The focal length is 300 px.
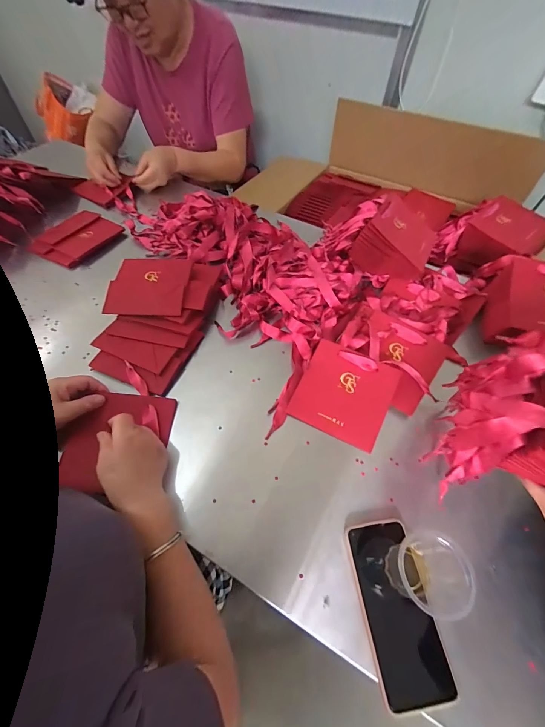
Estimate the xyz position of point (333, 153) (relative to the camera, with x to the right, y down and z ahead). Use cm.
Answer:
(20.1, -69.5, 99.2)

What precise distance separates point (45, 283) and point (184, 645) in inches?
26.37

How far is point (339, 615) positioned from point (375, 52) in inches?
56.22

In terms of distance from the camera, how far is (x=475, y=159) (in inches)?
34.31

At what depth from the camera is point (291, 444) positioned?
1.673 feet

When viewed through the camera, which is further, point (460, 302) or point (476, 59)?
point (476, 59)

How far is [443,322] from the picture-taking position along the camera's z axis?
1.679 feet

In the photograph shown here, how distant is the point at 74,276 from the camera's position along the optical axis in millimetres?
641

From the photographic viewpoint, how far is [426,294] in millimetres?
580

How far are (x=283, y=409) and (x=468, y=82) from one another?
1140mm

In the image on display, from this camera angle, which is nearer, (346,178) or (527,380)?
(527,380)

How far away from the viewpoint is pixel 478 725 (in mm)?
303

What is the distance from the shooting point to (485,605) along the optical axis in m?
0.364

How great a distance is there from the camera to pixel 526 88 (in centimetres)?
87.6

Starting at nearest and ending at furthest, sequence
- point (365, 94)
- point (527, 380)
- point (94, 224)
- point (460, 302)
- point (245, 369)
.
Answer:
point (527, 380) → point (245, 369) → point (460, 302) → point (94, 224) → point (365, 94)

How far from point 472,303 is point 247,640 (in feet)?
3.652

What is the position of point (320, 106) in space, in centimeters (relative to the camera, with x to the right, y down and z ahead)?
(18.4, -99.3, 116.1)

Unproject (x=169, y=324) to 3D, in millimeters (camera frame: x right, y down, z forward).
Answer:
(-180, -68, 526)

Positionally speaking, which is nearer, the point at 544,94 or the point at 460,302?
the point at 460,302

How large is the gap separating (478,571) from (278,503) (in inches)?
11.36

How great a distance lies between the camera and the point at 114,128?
3.029 feet

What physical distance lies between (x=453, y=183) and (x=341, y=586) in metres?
1.122

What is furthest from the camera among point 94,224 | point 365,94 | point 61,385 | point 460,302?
point 365,94
